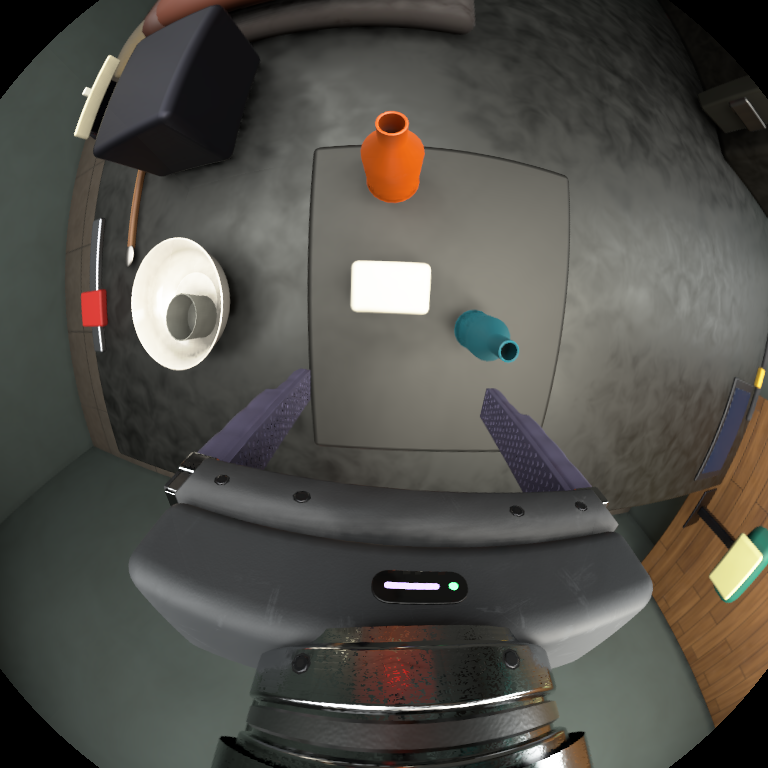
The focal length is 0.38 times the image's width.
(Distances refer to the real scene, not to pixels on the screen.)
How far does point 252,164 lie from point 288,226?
134mm

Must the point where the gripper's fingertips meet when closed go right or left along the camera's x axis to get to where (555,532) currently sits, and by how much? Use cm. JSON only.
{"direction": "right", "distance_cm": 3.5}

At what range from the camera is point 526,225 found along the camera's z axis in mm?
323

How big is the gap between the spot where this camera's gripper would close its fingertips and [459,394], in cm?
22.5

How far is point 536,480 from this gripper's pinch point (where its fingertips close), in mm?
116

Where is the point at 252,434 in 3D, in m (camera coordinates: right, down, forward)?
(-0.056, 0.022, 0.113)

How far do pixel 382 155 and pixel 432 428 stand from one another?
36.4cm

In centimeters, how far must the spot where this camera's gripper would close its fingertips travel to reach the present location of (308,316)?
23.1

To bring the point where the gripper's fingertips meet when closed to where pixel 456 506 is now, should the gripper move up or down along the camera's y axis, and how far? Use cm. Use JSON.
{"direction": "down", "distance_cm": 2.6}

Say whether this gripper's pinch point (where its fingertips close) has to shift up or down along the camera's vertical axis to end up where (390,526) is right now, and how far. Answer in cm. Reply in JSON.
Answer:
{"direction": "down", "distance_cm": 2.7}

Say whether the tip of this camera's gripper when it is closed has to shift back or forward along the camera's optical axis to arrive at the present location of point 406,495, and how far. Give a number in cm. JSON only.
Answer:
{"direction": "back", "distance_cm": 13.4}

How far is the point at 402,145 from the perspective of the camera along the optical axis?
0.654 feet

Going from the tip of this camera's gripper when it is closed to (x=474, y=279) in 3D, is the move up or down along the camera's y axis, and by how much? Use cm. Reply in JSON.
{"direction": "up", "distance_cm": 14.7}

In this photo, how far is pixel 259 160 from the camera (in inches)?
12.59

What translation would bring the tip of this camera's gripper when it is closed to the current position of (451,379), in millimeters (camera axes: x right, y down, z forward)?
(86, -14, 194)

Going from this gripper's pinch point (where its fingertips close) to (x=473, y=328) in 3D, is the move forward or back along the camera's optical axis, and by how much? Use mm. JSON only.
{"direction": "forward", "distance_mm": 98}

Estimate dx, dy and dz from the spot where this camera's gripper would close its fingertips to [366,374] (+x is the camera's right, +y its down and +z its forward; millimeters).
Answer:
(-35, -21, 196)

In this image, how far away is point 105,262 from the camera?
0.365 meters

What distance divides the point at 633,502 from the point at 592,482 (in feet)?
0.777

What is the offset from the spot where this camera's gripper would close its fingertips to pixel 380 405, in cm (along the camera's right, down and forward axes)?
(-1.5, 2.4, 21.1)
